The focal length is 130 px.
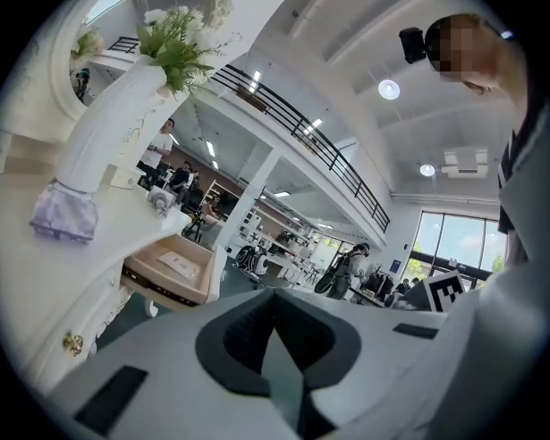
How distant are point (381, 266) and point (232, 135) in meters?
6.366

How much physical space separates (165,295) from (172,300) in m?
0.022

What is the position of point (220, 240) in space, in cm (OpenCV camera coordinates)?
(-103.3, 38.3, 244.0)

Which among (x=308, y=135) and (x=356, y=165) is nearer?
(x=308, y=135)

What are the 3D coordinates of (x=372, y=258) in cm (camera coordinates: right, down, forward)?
(384.4, 154.1, 456.4)

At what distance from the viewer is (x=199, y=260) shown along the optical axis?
0.532 m

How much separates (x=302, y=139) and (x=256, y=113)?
123.2cm

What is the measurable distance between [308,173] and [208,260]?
279.0 centimetres

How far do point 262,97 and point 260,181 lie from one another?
6.889 feet

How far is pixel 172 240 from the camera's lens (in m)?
0.489

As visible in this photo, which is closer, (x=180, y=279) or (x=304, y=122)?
(x=180, y=279)

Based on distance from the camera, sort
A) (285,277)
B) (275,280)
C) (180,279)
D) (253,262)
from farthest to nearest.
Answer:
1. (285,277)
2. (275,280)
3. (253,262)
4. (180,279)

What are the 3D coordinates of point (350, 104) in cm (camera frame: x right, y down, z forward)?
(219.3, -337.0, 290.1)

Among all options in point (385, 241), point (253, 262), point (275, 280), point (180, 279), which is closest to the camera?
point (180, 279)

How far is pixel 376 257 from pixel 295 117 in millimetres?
5500

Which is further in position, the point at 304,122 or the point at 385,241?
the point at 385,241

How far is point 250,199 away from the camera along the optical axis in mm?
2507

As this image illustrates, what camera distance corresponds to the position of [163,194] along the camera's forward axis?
43.6 cm

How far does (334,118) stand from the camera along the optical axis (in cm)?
332.7

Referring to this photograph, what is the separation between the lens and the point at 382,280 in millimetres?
3710

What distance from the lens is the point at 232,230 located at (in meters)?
2.486

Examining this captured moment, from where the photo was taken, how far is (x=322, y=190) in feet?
9.978

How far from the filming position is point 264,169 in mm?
2493
